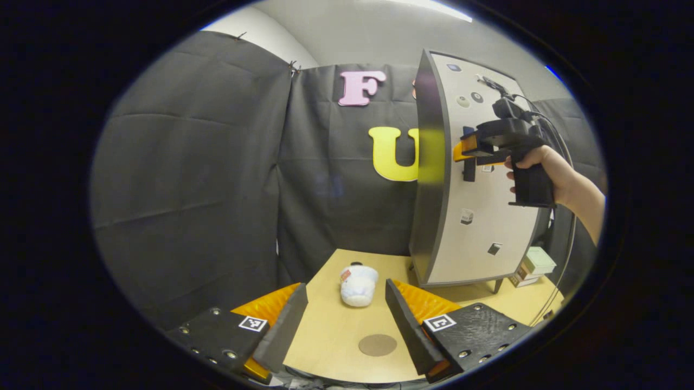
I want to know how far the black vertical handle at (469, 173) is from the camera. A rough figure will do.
approx. 333 millimetres
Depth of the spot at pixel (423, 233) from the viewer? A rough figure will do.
approx. 551 millimetres
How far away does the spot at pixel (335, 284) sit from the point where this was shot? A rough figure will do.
approx. 631 millimetres
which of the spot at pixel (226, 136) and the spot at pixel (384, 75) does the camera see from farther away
the spot at pixel (384, 75)
